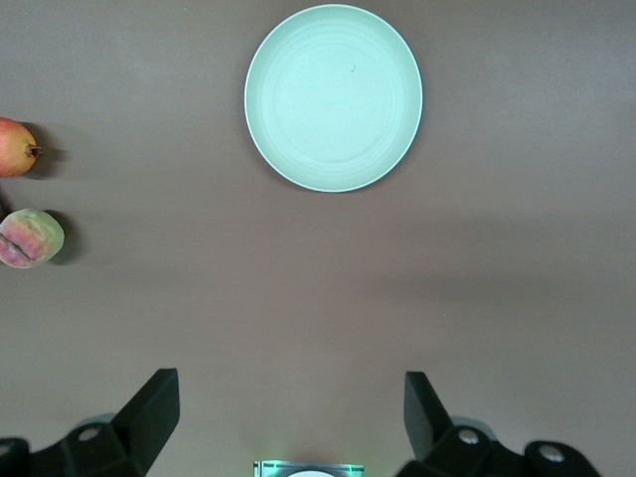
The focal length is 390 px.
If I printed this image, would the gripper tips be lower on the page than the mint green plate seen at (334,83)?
yes
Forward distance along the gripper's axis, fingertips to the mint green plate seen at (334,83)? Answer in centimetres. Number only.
36.3
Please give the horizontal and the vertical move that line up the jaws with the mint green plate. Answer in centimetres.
right 3.2 / up 22.2
